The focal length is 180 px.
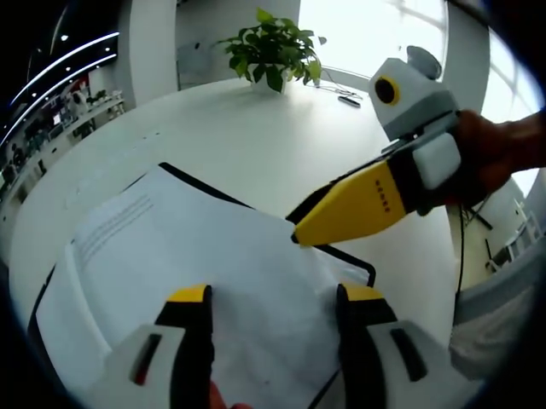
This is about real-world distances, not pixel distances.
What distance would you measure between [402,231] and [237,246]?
0.188 meters

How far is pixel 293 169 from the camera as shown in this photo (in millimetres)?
244

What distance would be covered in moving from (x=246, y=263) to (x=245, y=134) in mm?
258

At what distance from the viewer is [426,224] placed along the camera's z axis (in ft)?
0.614

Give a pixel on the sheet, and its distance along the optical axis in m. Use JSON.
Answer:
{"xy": [170, 247], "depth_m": 0.138}

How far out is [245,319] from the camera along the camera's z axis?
0.339ft

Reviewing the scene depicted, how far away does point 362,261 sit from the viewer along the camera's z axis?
150mm

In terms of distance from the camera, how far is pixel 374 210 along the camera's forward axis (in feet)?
0.255

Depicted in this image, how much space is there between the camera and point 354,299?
0.086 metres

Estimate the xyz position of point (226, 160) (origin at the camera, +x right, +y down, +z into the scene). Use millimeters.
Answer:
(-71, -64, 250)

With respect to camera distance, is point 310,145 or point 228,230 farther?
point 310,145

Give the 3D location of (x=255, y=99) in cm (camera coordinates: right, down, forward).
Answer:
(-6.6, -35.4, 52.8)

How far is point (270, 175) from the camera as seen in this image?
22.9 centimetres

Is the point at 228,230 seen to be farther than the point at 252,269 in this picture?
Yes

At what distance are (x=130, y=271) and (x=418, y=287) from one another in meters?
0.280

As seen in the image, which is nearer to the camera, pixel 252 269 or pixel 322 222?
pixel 322 222

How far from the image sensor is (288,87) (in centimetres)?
76.8

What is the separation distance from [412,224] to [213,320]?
0.245m
